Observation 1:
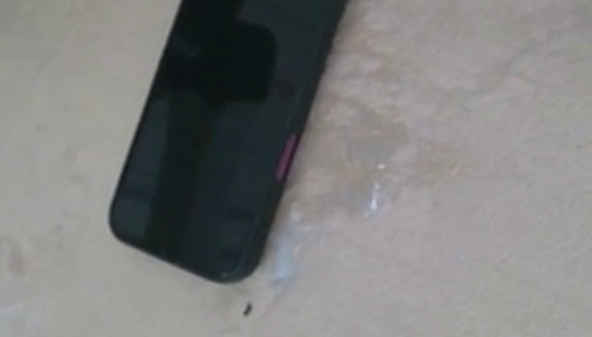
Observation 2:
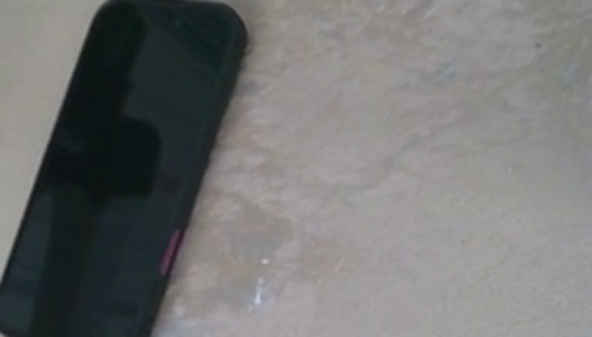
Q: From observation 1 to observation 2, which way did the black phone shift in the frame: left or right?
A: left
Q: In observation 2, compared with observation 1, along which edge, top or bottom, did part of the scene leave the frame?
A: bottom
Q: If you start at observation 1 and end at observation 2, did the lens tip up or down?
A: up
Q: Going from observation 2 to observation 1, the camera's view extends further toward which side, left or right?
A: left
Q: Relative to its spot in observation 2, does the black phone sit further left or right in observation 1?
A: right
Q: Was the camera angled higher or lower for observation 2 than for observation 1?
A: higher
